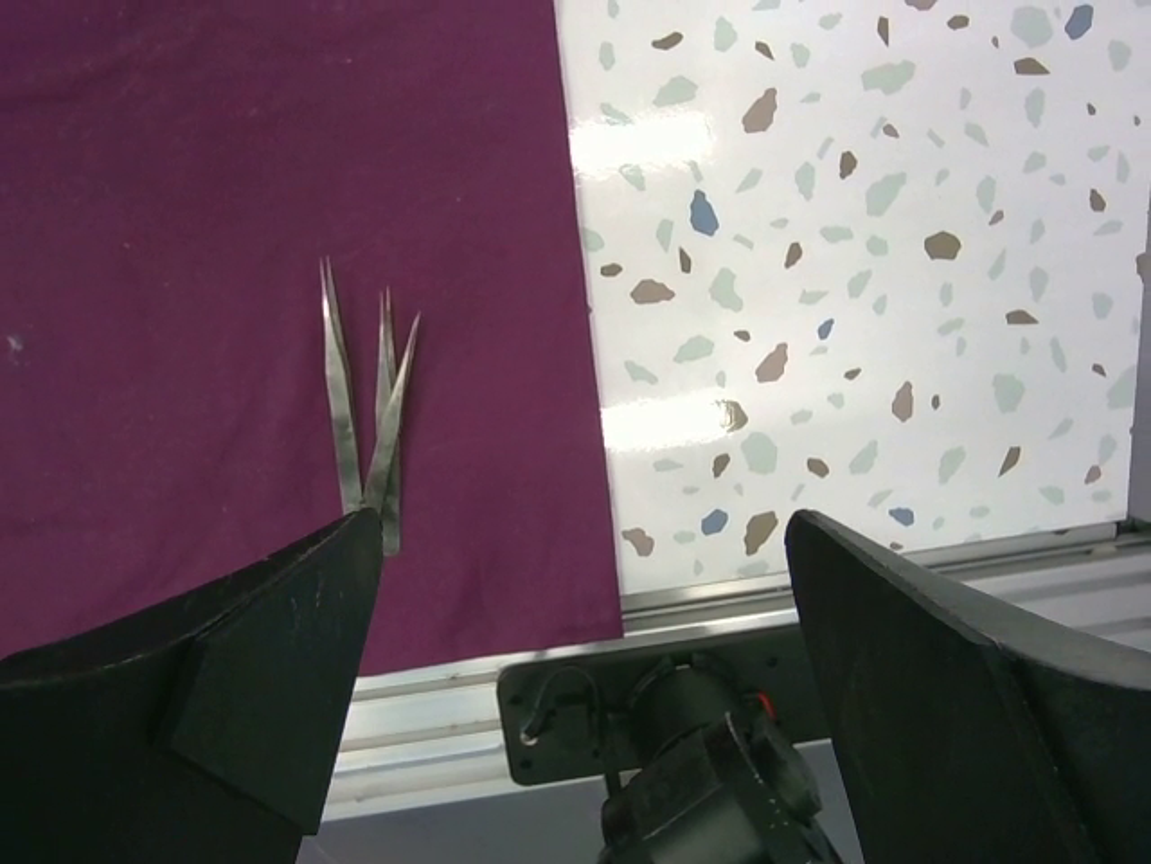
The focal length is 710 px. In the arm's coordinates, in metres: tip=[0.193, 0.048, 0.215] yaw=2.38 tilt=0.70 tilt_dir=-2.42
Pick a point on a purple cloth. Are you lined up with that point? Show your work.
Purple cloth: at (198, 148)
Where the gripper would land if lowered straight down: (557, 405)
Offset right in the picture: about -0.157 m
Offset up in the picture: about 0.117 m
Picture right, in the arm's axes = (cos(yaw), sin(yaw)) = (cos(2.38), sin(2.38)) = (-0.724, 0.690)
Picture up, in the arm's axes = (-sin(yaw), cos(yaw)) = (-0.690, -0.724)
Move = offset right * picture right + offset up * picture up = -0.157 * (-0.724, 0.690) + 0.117 * (-0.690, -0.724) = (0.033, -0.193) m
New position = tip + move = (0.193, 0.048) + (0.033, -0.193) = (0.226, -0.145) m
Length of the move = sqrt(0.033^2 + (-0.193)^2) = 0.196 m
Lined up (within 0.02 m)? 0.196 >= 0.02, so no
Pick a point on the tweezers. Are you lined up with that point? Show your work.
Tweezers: at (378, 494)
Where the gripper would land if lowered straight down: (557, 405)
Offset right in the picture: about -0.088 m
Offset up in the picture: about -0.042 m
Picture right, in the arm's axes = (cos(yaw), sin(yaw)) = (cos(2.38), sin(2.38)) = (-0.724, 0.690)
Picture up, in the arm's axes = (-sin(yaw), cos(yaw)) = (-0.690, -0.724)
Move = offset right * picture right + offset up * picture up = -0.088 * (-0.724, 0.690) + (-0.042) * (-0.690, -0.724) = (0.093, -0.030) m
New position = tip + move = (0.193, 0.048) + (0.093, -0.030) = (0.286, 0.018) m
Length of the move = sqrt(0.093^2 + (-0.030)^2) = 0.098 m
Lined up (within 0.02 m)? 0.098 >= 0.02, so no
